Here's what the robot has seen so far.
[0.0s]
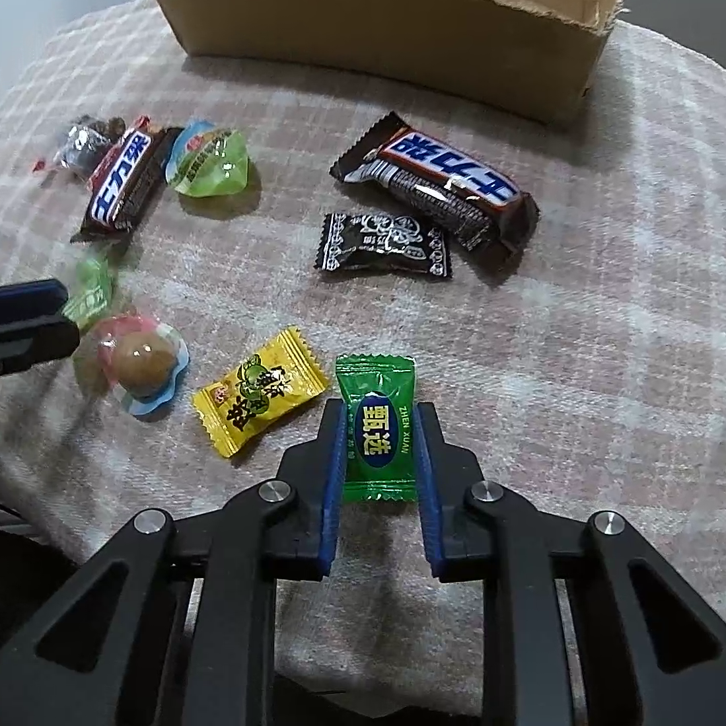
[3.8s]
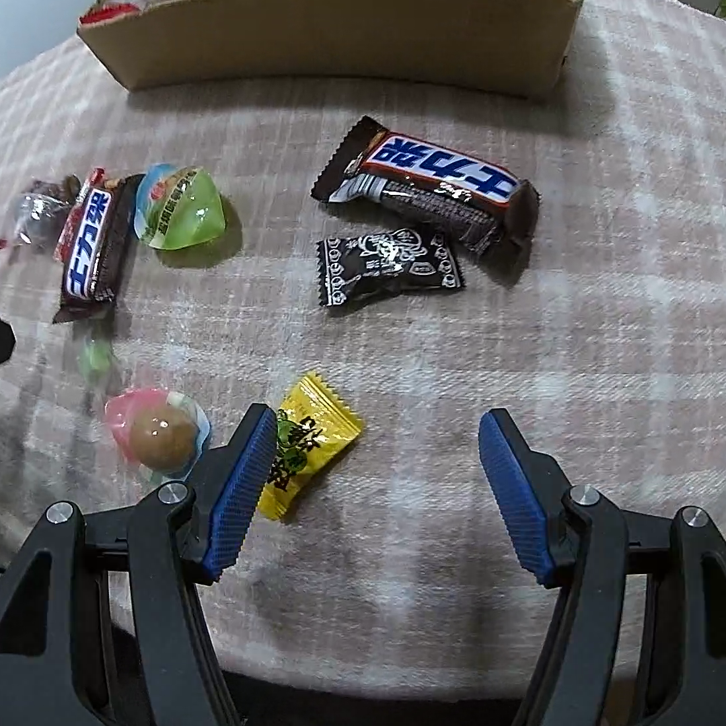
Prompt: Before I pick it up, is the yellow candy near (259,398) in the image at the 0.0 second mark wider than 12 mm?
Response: yes

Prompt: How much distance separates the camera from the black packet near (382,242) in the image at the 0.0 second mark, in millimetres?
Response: 150 mm

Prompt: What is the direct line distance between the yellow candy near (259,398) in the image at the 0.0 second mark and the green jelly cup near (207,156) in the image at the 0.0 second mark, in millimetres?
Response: 109 mm

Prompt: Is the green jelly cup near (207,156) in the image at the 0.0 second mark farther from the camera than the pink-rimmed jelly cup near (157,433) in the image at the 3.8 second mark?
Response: yes

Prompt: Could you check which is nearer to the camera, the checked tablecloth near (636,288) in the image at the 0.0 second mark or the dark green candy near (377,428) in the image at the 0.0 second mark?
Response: the dark green candy

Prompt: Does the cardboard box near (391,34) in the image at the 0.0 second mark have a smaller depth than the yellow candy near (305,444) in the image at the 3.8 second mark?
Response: no

